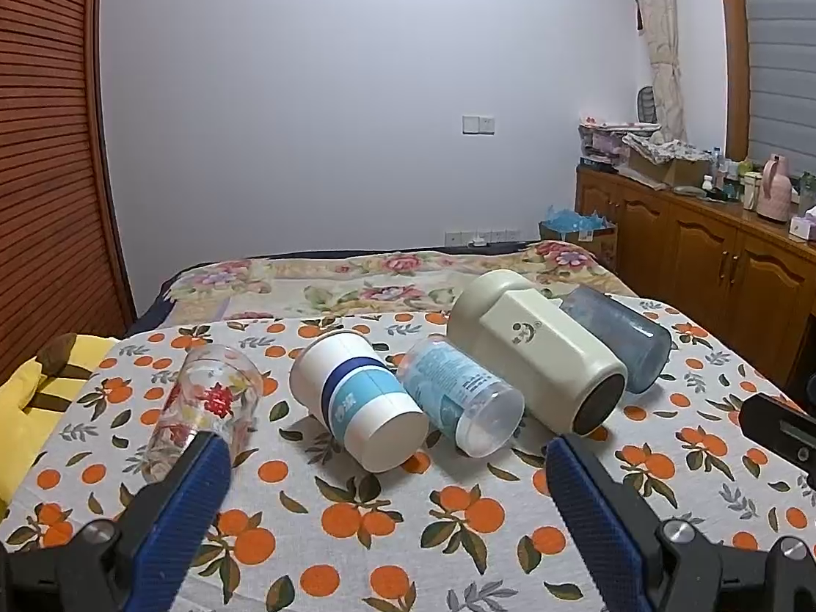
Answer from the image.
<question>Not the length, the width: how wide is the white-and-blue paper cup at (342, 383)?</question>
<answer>About 0.054 metres, judging by the image.</answer>
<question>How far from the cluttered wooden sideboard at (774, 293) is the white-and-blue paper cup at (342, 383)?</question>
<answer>About 1.493 metres apart.</answer>
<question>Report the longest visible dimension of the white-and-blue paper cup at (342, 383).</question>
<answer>Roughly 0.101 metres at its longest.</answer>
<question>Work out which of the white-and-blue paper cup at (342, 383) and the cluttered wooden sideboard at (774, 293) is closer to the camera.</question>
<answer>Pretty sure it's the white-and-blue paper cup.</answer>
